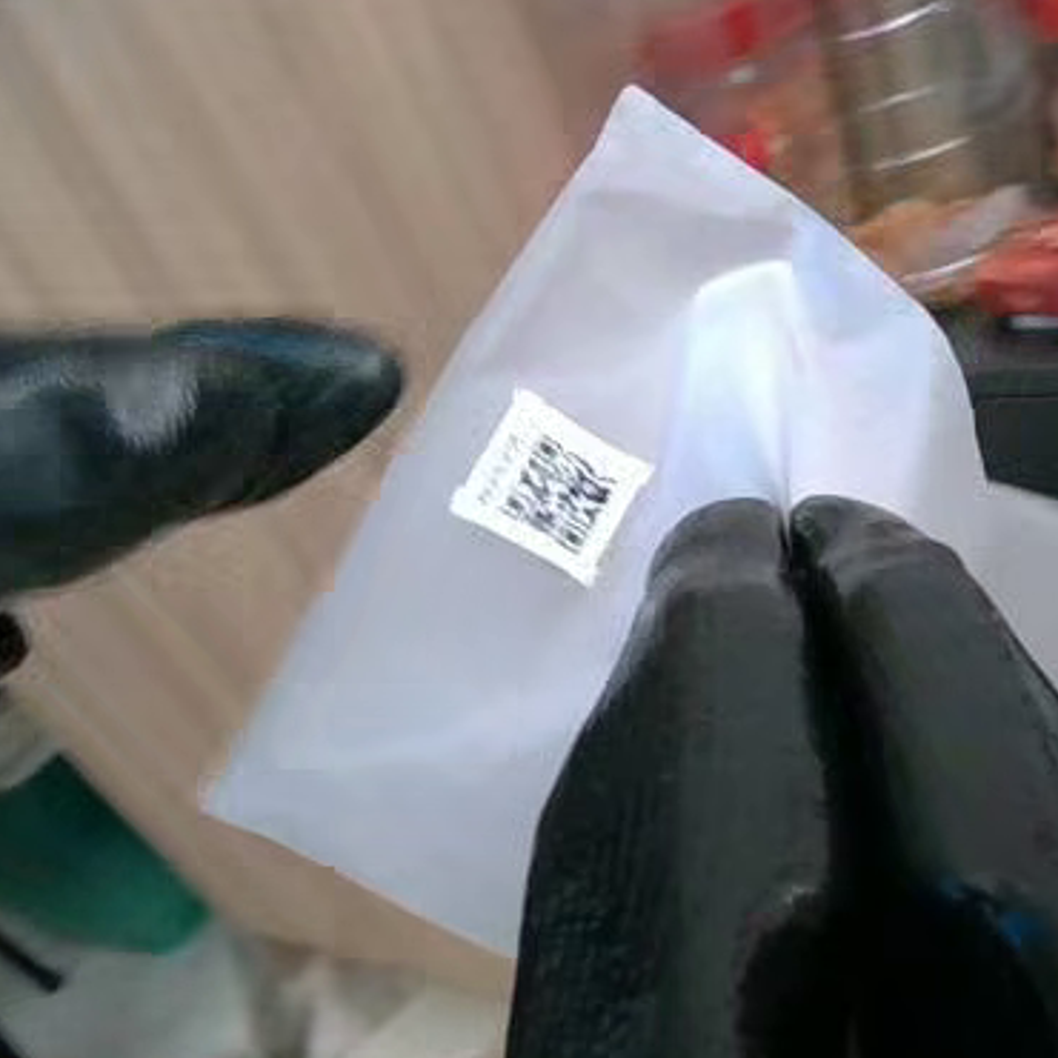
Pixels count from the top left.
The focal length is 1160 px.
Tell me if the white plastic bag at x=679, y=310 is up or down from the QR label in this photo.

Up.

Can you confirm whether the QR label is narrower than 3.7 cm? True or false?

True.

